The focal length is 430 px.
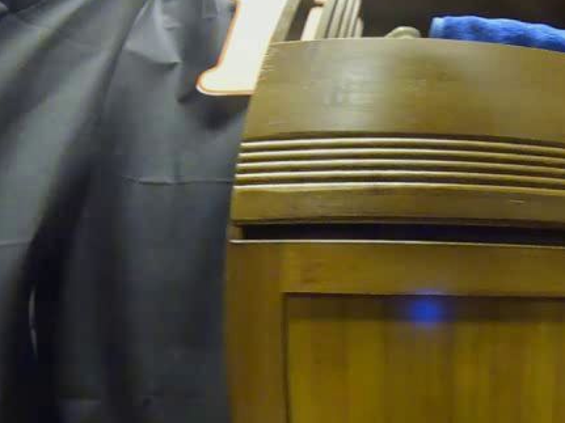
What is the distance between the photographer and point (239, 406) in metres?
0.195

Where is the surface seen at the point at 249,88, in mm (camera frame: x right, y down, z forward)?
(-68, -224, 662)

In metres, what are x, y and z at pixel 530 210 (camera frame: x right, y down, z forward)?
(0.124, -0.005, 0.187)

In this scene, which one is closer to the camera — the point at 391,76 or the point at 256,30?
the point at 391,76

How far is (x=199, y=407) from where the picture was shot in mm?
567

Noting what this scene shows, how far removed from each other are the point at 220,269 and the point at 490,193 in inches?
18.62

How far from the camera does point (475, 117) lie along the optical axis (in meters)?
0.214

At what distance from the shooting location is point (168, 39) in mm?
725

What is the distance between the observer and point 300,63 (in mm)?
254

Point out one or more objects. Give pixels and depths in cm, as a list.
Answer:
- blue towel (530,36): 25.3 cm
- wooden shoe cabinet (536,108): 20.7 cm

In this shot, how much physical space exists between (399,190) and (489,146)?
58 mm

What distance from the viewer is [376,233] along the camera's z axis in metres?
0.209

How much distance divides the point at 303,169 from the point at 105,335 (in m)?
0.477

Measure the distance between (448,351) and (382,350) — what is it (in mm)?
34

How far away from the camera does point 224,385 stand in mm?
573

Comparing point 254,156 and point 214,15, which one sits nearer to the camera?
point 254,156

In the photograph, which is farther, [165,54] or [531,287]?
[165,54]

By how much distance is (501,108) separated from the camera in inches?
8.36
